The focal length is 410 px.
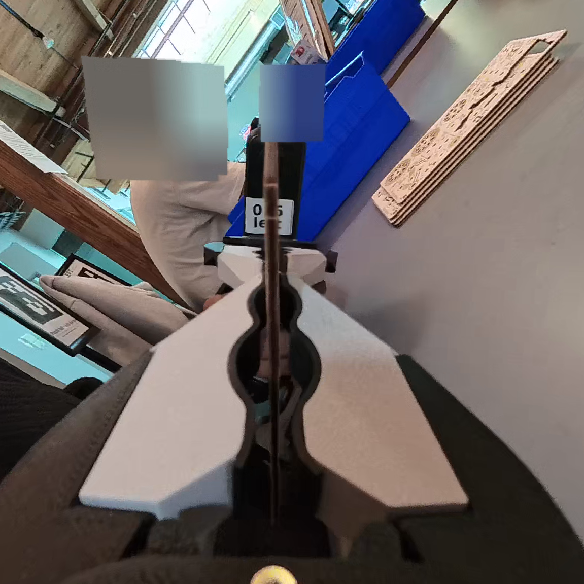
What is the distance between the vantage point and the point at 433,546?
58 mm

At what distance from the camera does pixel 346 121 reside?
0.530 metres

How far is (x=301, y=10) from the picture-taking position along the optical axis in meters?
1.224

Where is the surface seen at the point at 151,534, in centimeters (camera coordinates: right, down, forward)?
(-2.1, 3.5, 5.7)

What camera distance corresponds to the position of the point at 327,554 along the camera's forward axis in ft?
0.733

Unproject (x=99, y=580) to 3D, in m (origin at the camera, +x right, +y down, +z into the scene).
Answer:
(-0.024, 0.036, 0.048)

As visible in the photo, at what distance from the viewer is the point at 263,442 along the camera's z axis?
0.339 metres

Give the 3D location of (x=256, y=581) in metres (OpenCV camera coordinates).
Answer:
(-0.005, 0.037, 0.049)

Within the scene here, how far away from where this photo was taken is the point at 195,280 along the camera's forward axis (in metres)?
1.233

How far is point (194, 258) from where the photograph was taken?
1.211m

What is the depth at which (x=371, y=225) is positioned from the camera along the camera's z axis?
1.427 ft

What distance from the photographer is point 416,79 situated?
0.661m
